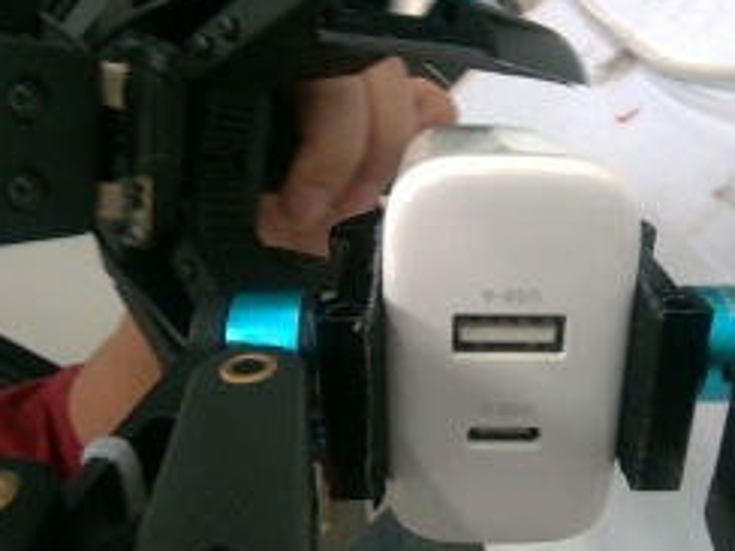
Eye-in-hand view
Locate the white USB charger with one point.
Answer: (x=504, y=239)
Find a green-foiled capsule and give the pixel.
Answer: I don't see any green-foiled capsule in this image.
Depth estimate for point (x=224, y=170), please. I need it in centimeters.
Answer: 16.3 cm
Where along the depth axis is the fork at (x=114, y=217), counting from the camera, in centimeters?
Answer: I can't spot any fork.
